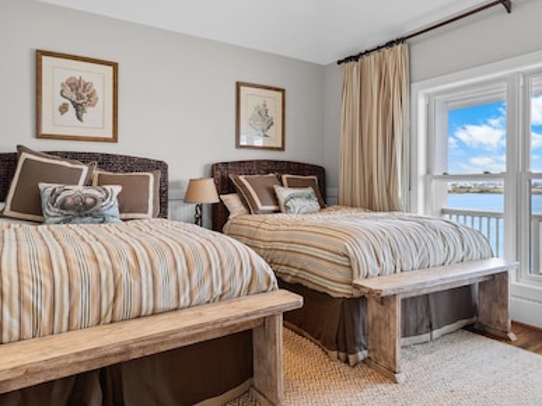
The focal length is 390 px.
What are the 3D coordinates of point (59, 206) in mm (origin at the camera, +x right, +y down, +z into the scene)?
(-1350, 19, 2540)

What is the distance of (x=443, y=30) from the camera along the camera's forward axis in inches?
128

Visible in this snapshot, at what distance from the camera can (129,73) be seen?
344 centimetres

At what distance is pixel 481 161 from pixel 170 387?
9.57 feet

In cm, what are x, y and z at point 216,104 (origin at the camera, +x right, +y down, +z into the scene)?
(-54, -99, 389)

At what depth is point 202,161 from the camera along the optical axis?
3.86 m

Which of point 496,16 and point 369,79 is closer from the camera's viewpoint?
point 496,16

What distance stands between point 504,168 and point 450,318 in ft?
4.29

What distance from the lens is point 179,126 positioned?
371cm

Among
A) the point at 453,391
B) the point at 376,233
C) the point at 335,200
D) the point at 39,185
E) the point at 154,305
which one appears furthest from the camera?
the point at 335,200

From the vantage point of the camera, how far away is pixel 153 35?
11.6ft

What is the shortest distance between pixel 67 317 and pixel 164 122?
8.40ft

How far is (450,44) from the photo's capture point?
10.6ft

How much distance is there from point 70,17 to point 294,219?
247 cm

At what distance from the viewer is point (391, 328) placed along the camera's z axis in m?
1.98

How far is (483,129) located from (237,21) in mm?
2473

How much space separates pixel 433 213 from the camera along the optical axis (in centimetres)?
358

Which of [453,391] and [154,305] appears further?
[453,391]

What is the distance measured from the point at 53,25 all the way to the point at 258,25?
5.93 ft

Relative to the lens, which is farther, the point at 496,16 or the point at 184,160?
the point at 184,160

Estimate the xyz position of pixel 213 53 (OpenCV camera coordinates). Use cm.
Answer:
(-56, -149, 385)

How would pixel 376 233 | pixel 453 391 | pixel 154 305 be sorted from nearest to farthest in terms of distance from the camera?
pixel 154 305 < pixel 453 391 < pixel 376 233

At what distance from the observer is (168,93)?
3.63 metres
